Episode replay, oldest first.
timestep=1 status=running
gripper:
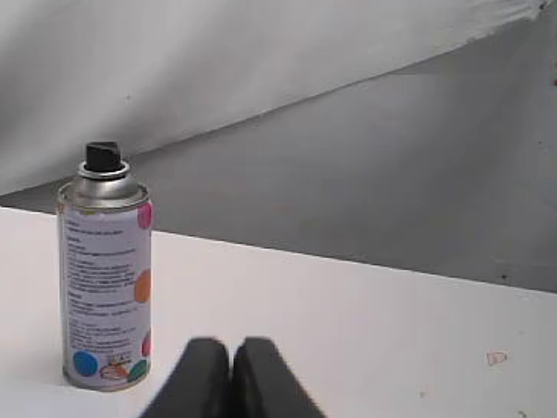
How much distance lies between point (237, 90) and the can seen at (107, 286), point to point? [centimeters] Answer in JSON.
{"result_cm": 54.7}
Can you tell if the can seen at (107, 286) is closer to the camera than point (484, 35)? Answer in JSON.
{"result": true}
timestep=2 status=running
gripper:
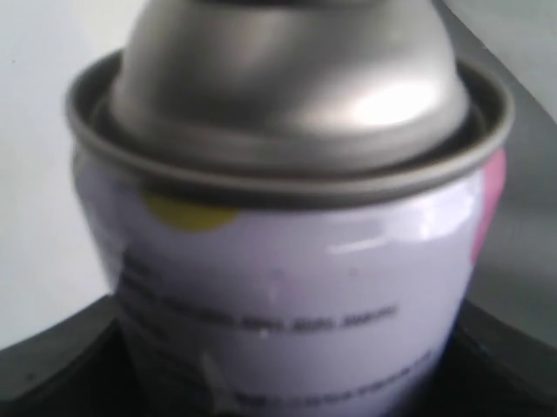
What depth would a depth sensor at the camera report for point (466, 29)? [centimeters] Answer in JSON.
{"result_cm": 66.8}
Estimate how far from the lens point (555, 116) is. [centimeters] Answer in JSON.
{"result_cm": 65.0}
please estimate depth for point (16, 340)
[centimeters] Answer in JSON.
{"result_cm": 25.4}
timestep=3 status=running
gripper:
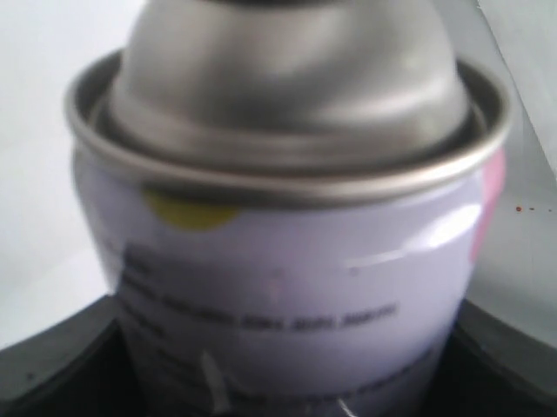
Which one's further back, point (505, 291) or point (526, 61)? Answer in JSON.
{"result": "point (505, 291)"}
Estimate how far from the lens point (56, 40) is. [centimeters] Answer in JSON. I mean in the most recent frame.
{"result_cm": 18.0}
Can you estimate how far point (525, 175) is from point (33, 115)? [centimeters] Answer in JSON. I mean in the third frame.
{"result_cm": 74.9}
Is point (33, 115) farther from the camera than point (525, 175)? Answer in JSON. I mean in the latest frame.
{"result": false}
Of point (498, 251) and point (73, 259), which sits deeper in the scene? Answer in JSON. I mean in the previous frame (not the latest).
{"result": "point (498, 251)"}
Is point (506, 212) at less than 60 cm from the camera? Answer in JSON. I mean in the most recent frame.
{"result": false}
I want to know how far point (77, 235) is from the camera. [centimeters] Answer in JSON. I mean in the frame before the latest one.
{"result_cm": 28.8}
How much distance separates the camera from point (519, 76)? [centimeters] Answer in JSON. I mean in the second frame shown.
{"result_cm": 65.4}
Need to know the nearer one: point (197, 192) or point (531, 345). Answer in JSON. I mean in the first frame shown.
{"result": "point (531, 345)"}
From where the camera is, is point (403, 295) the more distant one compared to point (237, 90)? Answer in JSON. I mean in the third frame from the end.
{"result": false}
